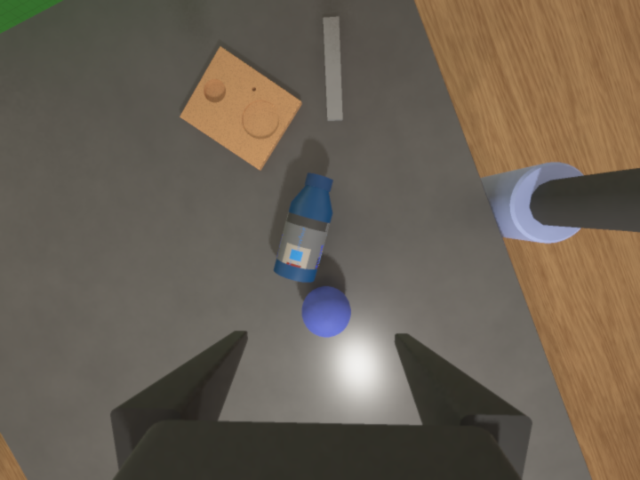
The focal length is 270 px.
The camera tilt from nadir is 6 degrees.
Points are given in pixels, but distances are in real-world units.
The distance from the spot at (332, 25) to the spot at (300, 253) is 10 inches.
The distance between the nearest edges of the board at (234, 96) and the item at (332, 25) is 1 inch.
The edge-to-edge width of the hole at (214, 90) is 1 inch.
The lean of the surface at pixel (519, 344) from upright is 90 degrees.
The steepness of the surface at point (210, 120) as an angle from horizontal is 0 degrees.
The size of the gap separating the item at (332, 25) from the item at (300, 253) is 3 inches.
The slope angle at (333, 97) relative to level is 0 degrees.
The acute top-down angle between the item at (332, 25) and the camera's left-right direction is 87 degrees.
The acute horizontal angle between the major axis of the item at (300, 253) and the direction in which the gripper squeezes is 75 degrees.
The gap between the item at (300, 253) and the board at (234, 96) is 2 inches.
